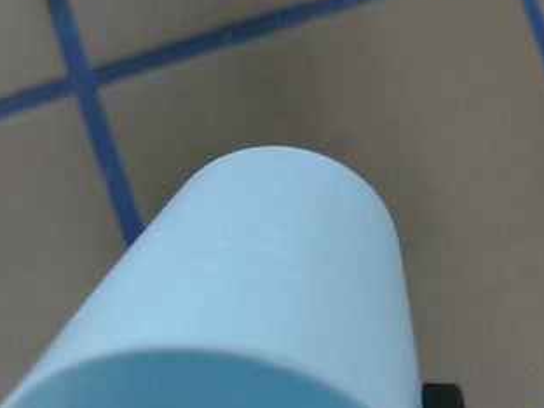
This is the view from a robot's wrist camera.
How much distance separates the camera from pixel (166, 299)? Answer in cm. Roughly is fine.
13 centimeters.
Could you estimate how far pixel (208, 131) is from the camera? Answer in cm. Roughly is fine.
40 centimeters.
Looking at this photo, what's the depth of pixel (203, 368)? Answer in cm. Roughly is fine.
18 centimeters.
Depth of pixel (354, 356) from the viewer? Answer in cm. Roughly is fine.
13 centimeters.
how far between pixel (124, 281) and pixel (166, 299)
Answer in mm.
14 millimeters.
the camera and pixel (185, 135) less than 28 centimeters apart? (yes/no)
No.
